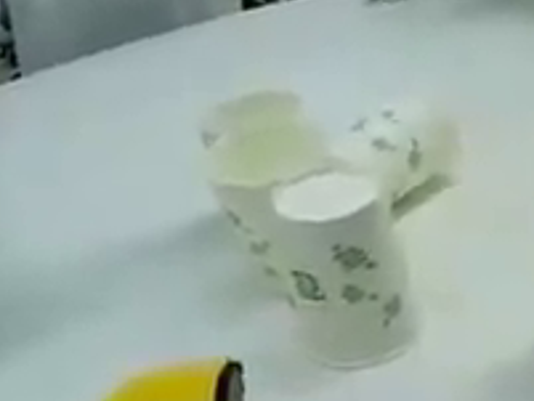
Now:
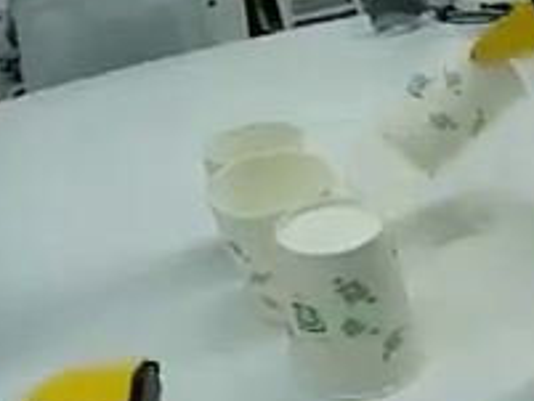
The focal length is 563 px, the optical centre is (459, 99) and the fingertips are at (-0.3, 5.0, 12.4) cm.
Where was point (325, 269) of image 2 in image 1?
[323, 236]
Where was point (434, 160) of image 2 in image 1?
[429, 124]
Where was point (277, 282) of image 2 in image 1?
[276, 251]
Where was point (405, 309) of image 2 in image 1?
[403, 273]
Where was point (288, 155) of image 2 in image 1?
[286, 123]
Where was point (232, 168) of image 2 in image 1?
[230, 139]
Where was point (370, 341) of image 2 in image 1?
[370, 307]
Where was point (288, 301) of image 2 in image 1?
[288, 270]
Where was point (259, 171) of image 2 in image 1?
[256, 141]
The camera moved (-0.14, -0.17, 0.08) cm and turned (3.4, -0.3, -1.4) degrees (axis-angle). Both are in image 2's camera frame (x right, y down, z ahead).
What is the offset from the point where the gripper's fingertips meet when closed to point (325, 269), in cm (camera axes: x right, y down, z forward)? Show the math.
In image 1: (323, 236)
Lens distortion: too large to triangulate
Depth ~ 22.8 cm
Right of the camera ~ -5.7 cm
Down from the camera ~ 7.3 cm
Offset = (right, down, depth) - fingertips = (-5.7, 7.3, 22.8) - (-0.3, 5.0, 12.4) = (-5.4, 2.3, 10.4) cm
If I closed now, would that point be between the fingertips? no
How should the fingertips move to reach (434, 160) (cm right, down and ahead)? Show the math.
In image 1: (429, 124)
Lens distortion: small
With the camera's turn undone = (429, 124) rotated by (-3.4, 0.3, 1.4) degrees = (431, 157)
Shift in x = 431 - 434 = -3 px, too small to triangulate
Depth ~ 36.2 cm
Right of the camera = (x - centre x) * depth / focal length = (434 - 459) * 36.2 / 563 = -1.6 cm
Down from the camera = (y - centre y) * depth / focal length = (160 - 99) * 36.2 / 563 = 3.9 cm
Offset = (right, down, depth) - fingertips = (-1.6, 3.9, 36.2) - (-0.3, 5.0, 12.4) = (-1.3, -1.1, 23.8) cm
If I closed now, would that point be between the fingertips? no
